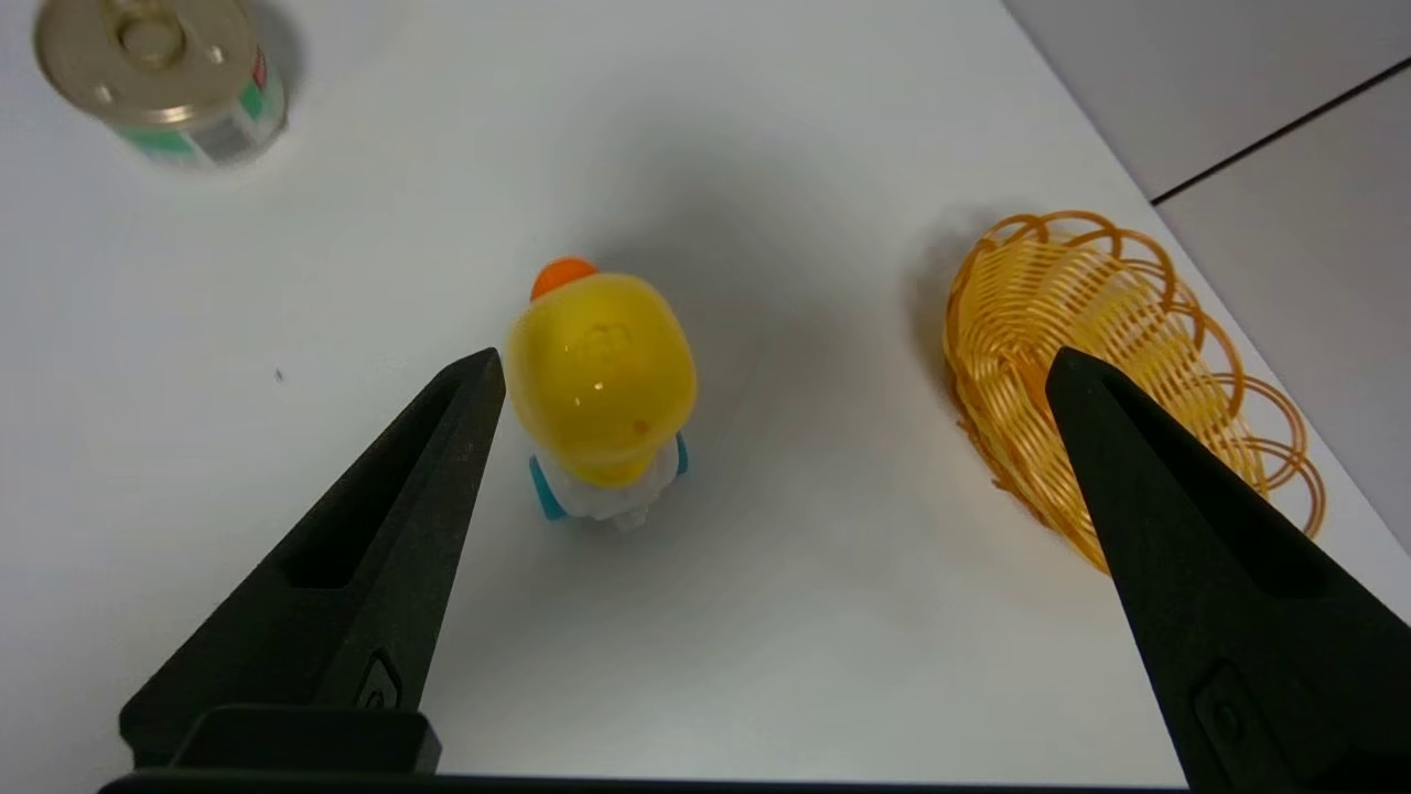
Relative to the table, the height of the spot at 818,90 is 0 centimeters.
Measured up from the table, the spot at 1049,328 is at 3 centimeters.
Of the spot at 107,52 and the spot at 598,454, the spot at 598,454 is higher.
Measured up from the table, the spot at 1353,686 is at 24 centimeters.
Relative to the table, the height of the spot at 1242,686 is 23 centimeters.
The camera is 29 centimeters above the table.
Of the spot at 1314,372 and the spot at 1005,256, the spot at 1314,372 is lower.
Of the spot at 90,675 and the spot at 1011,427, the spot at 1011,427 is higher.
